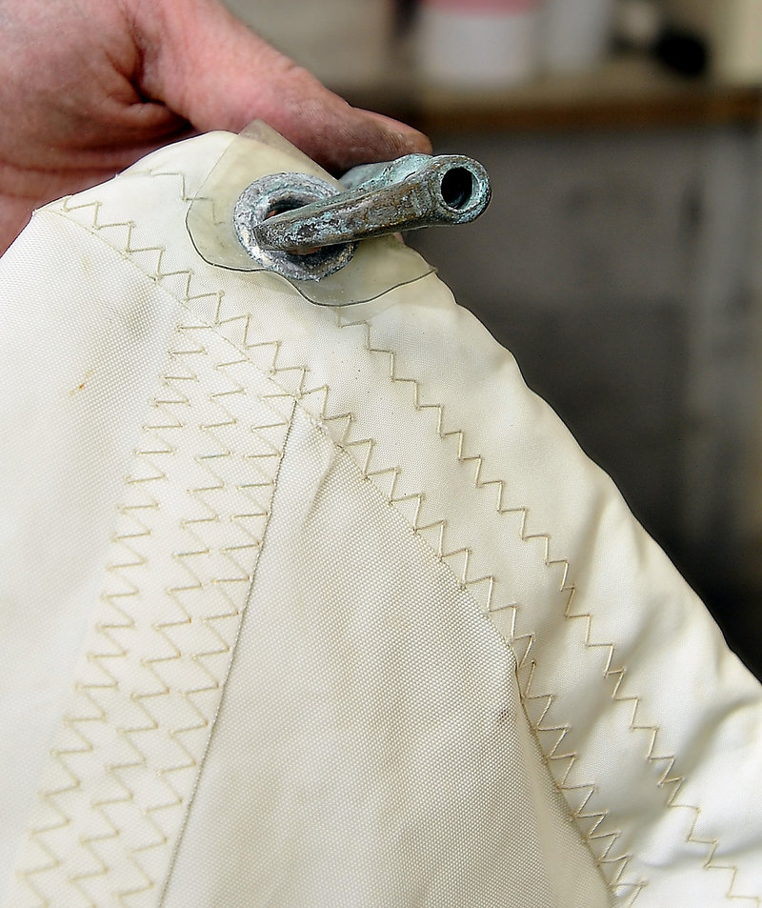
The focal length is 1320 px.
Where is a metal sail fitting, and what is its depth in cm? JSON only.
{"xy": [355, 211], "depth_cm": 27.6}
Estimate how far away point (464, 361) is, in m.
0.310
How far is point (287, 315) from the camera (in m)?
0.299
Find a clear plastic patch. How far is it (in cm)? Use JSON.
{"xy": [231, 254], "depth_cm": 30.2}
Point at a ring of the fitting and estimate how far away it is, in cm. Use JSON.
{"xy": [276, 204], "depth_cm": 30.2}
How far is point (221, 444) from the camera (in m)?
0.293
